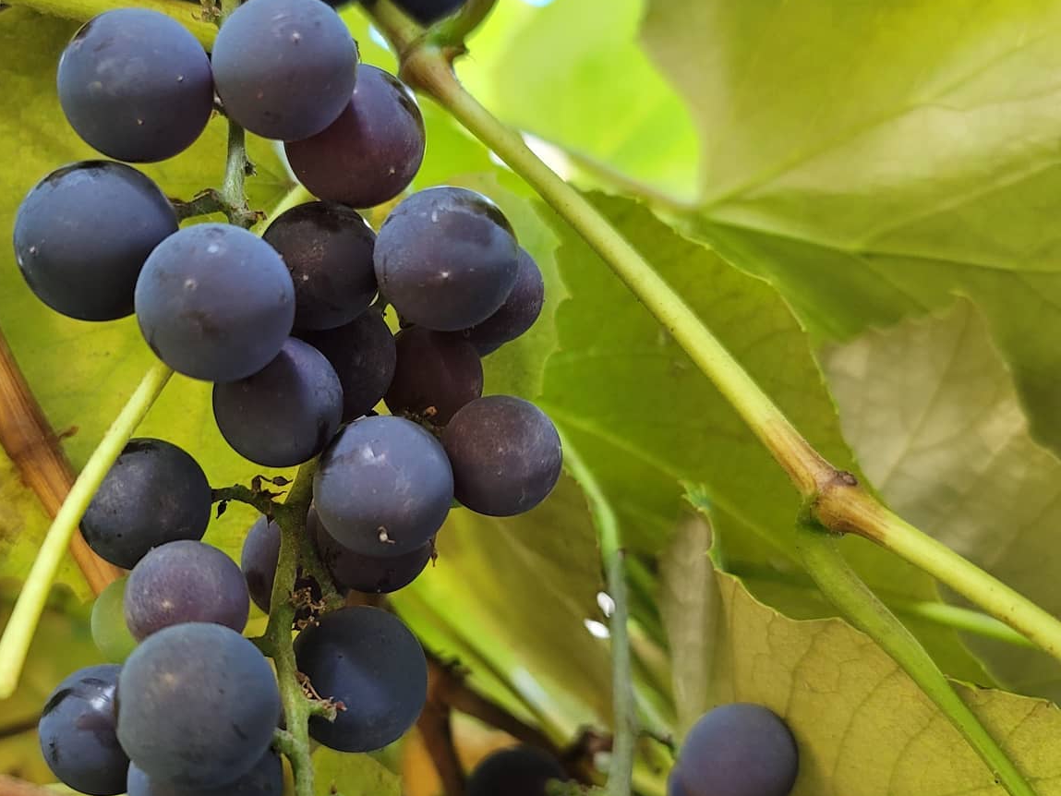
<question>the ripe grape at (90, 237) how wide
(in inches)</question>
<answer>0.6 inches</answer>
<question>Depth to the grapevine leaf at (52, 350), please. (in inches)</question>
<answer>8.7 inches</answer>
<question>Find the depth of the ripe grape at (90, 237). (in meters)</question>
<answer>0.167 meters</answer>
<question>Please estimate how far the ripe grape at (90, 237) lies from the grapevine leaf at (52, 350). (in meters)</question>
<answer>0.057 meters</answer>
